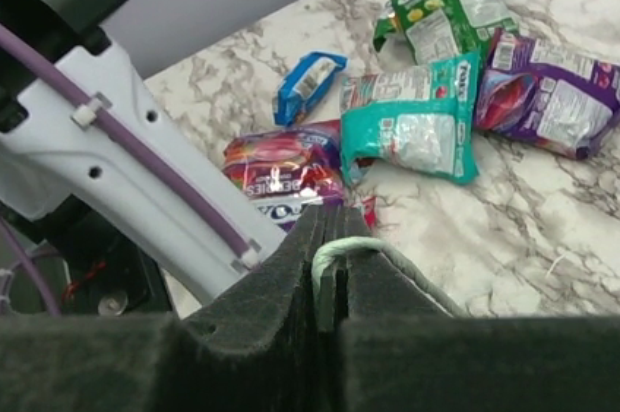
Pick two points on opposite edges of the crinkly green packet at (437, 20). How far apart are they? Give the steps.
True span ≈ 14.9 cm
Opposite edges: (374, 33), (506, 8)
Span in the image = sqrt((506 - 374)^2 + (33 - 8)^2) = 134 px
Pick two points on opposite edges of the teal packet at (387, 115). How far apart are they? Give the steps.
True span ≈ 13.4 cm
Opposite edges: (341, 115), (472, 117)
Span in the image = sqrt((472 - 341)^2 + (117 - 115)^2) = 131 px
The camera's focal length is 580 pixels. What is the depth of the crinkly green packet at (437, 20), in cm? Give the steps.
Depth = focal length * true span / span in the image = 580 * 14.9 / 134 = 64.5 cm
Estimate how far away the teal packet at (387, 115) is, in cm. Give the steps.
Depth = focal length * true span / span in the image = 580 * 13.4 / 131 = 59.3 cm
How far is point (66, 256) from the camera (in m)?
0.572
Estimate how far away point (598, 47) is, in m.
0.630
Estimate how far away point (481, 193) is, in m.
0.541
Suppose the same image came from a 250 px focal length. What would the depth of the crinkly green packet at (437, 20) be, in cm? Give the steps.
Depth = focal length * true span / span in the image = 250 * 14.9 / 134 = 27.8 cm
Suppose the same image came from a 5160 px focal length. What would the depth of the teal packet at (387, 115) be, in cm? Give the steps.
Depth = focal length * true span / span in the image = 5160 * 13.4 / 131 = 527.8 cm
